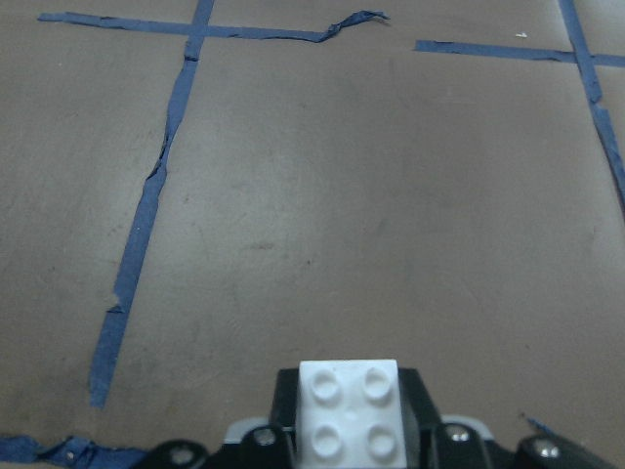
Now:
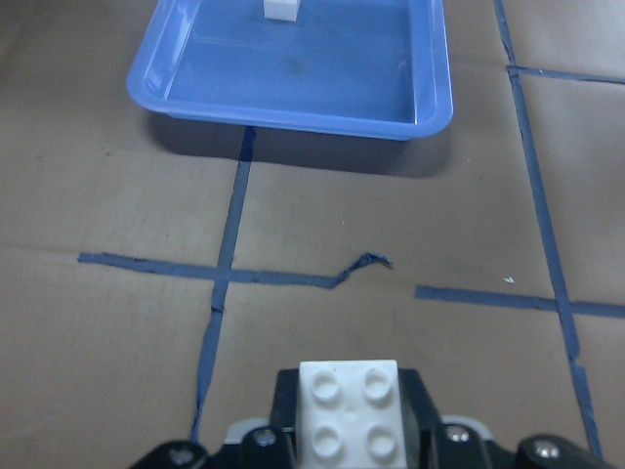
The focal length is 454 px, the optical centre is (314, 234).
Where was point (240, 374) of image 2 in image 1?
[217, 114]
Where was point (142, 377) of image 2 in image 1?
[106, 117]
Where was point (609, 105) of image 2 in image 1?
out of view
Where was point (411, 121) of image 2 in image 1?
out of view
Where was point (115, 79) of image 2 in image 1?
out of view
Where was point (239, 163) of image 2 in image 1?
out of view
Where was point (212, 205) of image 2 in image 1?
out of view
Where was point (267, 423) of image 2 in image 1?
on the gripper
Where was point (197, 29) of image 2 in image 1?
out of view
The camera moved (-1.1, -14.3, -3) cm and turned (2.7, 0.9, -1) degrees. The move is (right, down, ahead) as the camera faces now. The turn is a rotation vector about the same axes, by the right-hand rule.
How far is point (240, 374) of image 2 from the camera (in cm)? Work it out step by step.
In image 1: (217, 114)
Lens distortion: small
Without the rotation = (217, 114) rotated by (-2.7, -0.9, 1) degrees = (213, 135)
Disparity in y = 135 − 374 = -239 px
Pixels from centre = 135 − 234 = -99 px
Depth = (focal length × move down − pixels from centre × move ahead) ÷ disparity = (454 × (-14.3) − (-99) × (-3)) ÷ (-239) = (-6492.2 − 297) ÷ (-239) = -6789.2 ÷ (-239) = 28.4 cm
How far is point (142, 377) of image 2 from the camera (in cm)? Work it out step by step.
In image 1: (106, 117)
Lens distortion: small
Without the rotation = (106, 117) rotated by (-2.7, -0.9, 1) degrees = (102, 135)
Disparity in y = 135 − 377 = -242 px
Pixels from centre = 135 − 234 = -99 px
Depth = (focal length × move down − pixels from centre × move ahead) ÷ disparity = (454 × (-14.3) − (-99) × (-3)) ÷ (-242) = (-6492.2 − 297) ÷ (-242) = -6789.2 ÷ (-242) = 28.1 cm
